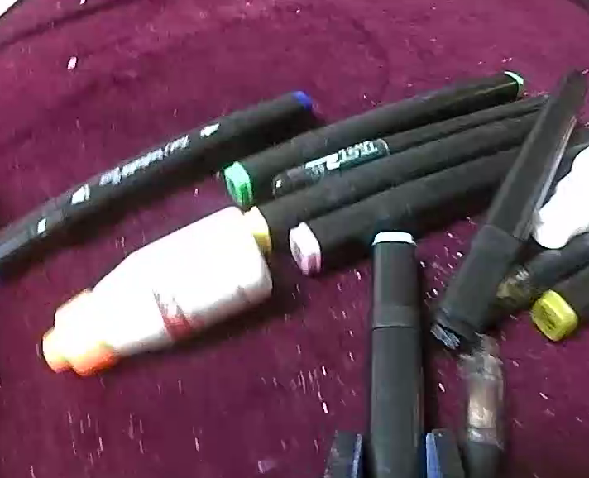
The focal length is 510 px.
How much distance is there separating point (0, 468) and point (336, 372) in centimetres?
10.8

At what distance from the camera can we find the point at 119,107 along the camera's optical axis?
0.239 m

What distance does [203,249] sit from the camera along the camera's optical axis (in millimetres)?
136

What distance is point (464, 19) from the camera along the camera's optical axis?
290 mm

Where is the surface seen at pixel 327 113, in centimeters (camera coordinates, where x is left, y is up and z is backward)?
(-1.3, 5.6, -22.2)

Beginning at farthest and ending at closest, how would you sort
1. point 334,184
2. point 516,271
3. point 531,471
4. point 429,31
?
1. point 429,31
2. point 334,184
3. point 516,271
4. point 531,471

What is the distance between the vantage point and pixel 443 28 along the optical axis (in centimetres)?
28.1

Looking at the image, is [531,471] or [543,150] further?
[543,150]

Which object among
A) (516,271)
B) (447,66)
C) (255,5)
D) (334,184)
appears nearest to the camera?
(516,271)

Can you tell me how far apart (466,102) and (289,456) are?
0.157m

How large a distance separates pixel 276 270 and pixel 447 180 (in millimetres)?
64

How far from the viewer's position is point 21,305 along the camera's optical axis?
0.164 meters

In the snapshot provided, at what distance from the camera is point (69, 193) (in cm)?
17.8

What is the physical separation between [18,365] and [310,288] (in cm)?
10.1

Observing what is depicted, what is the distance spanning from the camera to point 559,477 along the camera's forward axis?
11.1 centimetres

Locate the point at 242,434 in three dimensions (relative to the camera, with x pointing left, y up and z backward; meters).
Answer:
(0.015, -0.051, -0.129)

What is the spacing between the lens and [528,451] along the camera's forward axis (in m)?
0.118

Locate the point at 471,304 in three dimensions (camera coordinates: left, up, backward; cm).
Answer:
(-4.6, -1.7, -12.7)

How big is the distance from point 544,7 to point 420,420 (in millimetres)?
329

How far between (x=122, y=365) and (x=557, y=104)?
18.3 centimetres

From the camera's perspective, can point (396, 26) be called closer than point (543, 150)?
No

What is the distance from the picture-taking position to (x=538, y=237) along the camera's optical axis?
154mm
